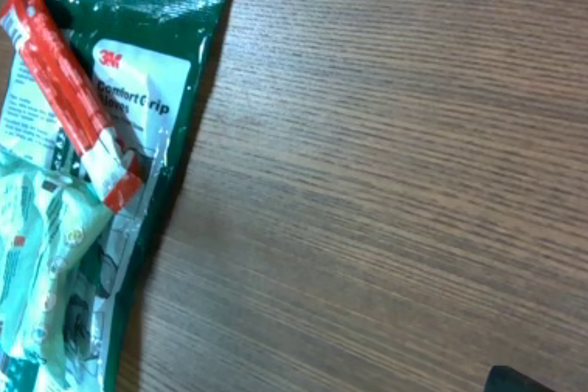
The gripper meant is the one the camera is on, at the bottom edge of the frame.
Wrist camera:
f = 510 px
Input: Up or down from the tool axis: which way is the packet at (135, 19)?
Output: up
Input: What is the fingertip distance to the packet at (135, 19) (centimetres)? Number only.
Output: 22.6
